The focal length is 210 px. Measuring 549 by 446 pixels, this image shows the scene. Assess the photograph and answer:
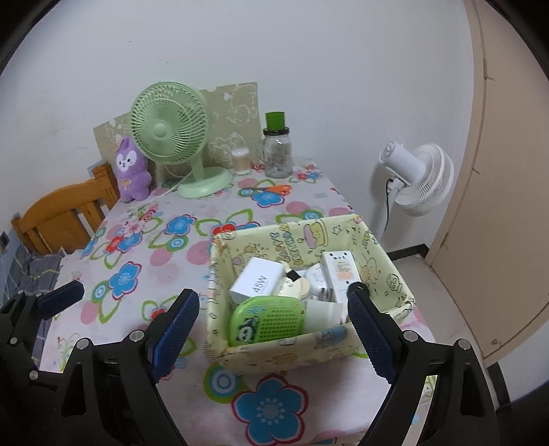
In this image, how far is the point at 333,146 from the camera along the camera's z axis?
69.6 cm

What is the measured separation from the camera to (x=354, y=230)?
0.907 feet

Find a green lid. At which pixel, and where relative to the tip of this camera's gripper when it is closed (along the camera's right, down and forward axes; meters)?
[276,120], offset (0.007, -0.334, 0.365)

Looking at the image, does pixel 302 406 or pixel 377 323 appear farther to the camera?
pixel 302 406

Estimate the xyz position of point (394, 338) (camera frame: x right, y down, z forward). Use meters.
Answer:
(0.051, 0.043, 0.070)

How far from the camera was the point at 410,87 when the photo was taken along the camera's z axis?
21.46 inches

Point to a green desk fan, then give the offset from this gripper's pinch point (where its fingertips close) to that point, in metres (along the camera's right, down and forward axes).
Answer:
(172, 137), offset (-0.228, -0.255, 0.270)

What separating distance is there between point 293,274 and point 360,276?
91 mm

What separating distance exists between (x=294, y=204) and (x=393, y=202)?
457 millimetres

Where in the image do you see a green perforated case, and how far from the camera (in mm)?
[268,321], 204 mm

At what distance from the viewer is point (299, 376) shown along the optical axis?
208 millimetres

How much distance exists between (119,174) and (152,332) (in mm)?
674

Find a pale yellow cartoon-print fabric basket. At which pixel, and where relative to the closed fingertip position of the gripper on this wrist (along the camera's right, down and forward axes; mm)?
(292, 353), offset (15, 61, 25)

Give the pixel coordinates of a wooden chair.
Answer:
[62,216]

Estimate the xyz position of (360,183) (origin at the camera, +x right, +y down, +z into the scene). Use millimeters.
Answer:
(365, -216, 809)

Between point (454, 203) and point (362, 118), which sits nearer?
point (362, 118)

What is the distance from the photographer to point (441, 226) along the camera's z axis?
0.996 meters

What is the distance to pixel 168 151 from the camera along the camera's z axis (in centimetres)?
42.9

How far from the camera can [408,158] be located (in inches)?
22.28

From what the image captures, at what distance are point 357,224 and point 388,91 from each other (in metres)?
0.673

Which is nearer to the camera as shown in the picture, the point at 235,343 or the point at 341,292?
the point at 235,343

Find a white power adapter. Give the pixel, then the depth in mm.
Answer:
(341, 271), 266 mm

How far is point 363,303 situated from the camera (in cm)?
9.9
